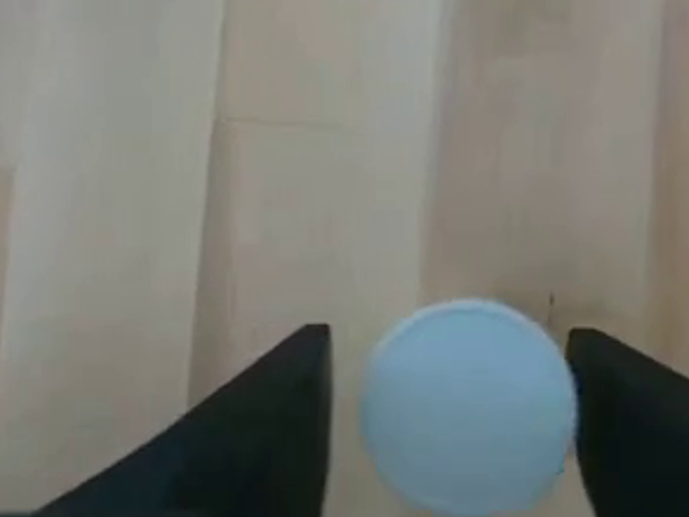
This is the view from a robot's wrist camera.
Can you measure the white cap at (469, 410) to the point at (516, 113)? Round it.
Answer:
7 cm
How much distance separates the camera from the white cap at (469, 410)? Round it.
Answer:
9 cm
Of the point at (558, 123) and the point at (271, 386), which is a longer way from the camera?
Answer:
the point at (558, 123)
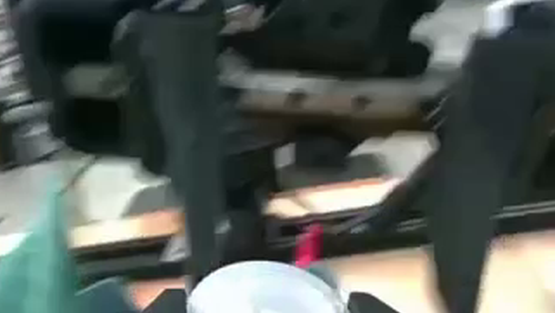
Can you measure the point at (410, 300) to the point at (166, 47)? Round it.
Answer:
39 cm
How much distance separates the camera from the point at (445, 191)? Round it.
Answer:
14 cm
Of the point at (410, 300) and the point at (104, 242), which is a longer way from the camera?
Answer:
the point at (104, 242)
